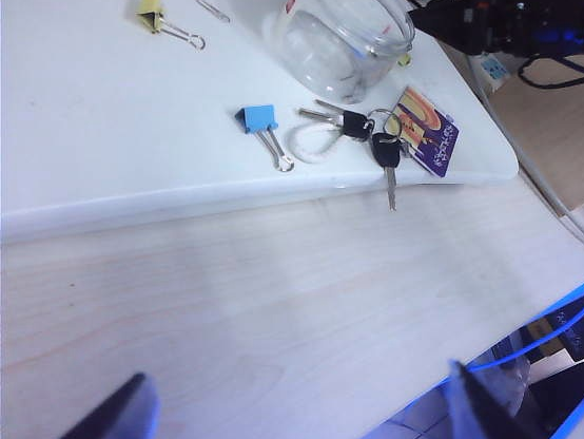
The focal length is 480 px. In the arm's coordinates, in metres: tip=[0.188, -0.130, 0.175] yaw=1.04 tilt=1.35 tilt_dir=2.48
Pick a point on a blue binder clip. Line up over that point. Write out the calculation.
Blue binder clip: at (257, 119)
Going straight down, the gripper lands: below the picture
Error right in the picture ~ 0.004 m
Error up in the picture ~ 0.212 m
Picture right, in the arm's axes = (cos(yaw), sin(yaw)) = (cos(1.04), sin(1.04)) = (0.506, 0.862)
Picture up, in the arm's axes = (-sin(yaw), cos(yaw)) = (-0.862, 0.506)
Move = error right * picture right + error up * picture up = 0.004 * (0.506, 0.862) + 0.212 * (-0.862, 0.506) = (-0.181, 0.111) m
Goal = tip + move = (0.188, -0.130) + (-0.181, 0.111) = (0.007, -0.019) m
Length of the move = sqrt((-0.181)**2 + 0.111**2) = 0.212 m
Lined up before moving (within 0.02 m)? 0.212 >= 0.02, so no
